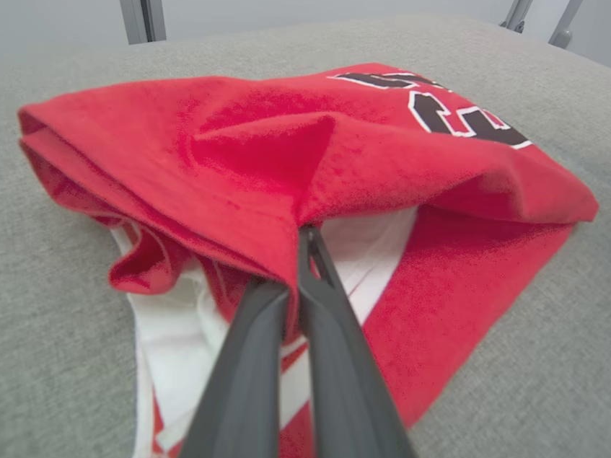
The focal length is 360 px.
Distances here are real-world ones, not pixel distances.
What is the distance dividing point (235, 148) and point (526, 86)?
0.968ft

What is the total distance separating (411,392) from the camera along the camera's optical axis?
11.6 centimetres

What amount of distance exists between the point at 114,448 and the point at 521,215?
0.17 metres

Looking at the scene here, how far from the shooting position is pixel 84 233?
13.7 cm

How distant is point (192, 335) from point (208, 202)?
0.139ft

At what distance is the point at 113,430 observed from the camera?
9.9 centimetres

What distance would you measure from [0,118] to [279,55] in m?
0.20

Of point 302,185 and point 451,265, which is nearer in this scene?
point 302,185

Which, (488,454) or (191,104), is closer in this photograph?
(488,454)

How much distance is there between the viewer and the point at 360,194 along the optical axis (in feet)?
0.38

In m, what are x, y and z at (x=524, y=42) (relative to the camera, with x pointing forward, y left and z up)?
(0.417, -0.271, 0.231)

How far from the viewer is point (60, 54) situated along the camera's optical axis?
26.1cm

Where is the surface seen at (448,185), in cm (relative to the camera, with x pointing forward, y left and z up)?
(12.4, -5.1, 1.5)

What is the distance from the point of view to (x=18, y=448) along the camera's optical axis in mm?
93

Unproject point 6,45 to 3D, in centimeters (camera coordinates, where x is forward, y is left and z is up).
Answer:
(46.1, 41.8, 25.7)

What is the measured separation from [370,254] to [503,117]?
18.2cm

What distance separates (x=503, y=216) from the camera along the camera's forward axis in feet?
0.50

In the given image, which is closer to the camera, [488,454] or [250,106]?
[488,454]

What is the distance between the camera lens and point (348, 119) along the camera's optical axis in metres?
0.12

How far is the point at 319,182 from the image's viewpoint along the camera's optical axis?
0.11 meters

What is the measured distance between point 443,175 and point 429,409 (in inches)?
3.04
